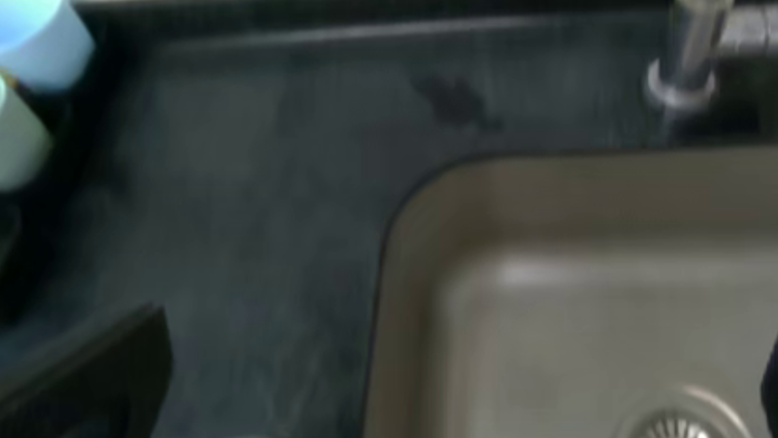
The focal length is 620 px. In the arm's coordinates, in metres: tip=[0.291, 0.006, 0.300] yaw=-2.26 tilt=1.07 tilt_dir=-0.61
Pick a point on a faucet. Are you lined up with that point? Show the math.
Faucet: at (718, 31)
Spot straight below the gripper: below the picture
Error right in the picture ≈ 0.132 m
Error up in the picture ≈ 0.259 m
Picture right, in the arm's axes = (cos(yaw), sin(yaw)) = (cos(-2.26), sin(-2.26)) = (-0.636, -0.772)
Picture up, in the arm's axes = (-sin(yaw), cos(yaw)) = (0.772, -0.636)
Move = error right × picture right + error up × picture up = 0.132 × (-0.636, -0.772) + 0.259 × (0.772, -0.636) = (0.116, -0.267) m
Goal = tip + move = (0.291, 0.006) + (0.116, -0.267) = (0.407, -0.261) m
Length of the move = √(0.116² + (-0.267)²) = 0.291 m
Lined up (within 0.02 m)? 0.291 ≥ 0.02, so no
